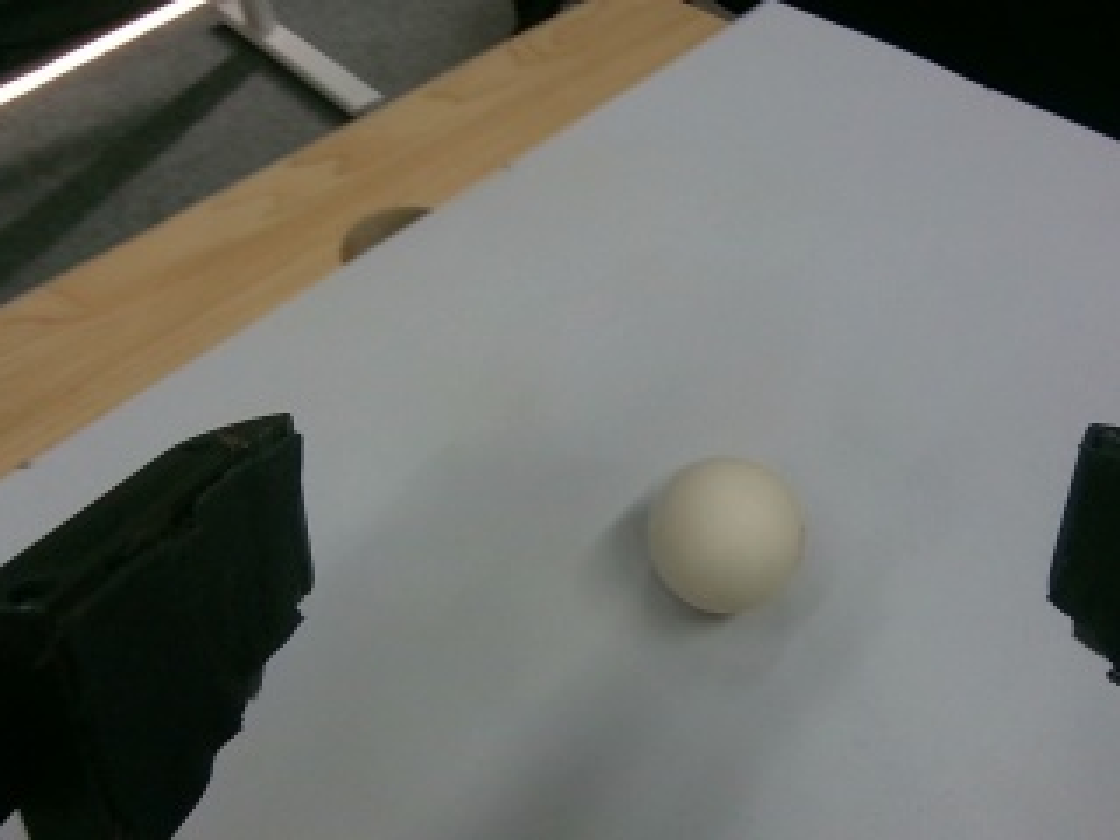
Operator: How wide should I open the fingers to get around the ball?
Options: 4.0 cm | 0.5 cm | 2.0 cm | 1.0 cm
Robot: 4.0 cm
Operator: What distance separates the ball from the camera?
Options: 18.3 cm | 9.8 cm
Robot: 18.3 cm
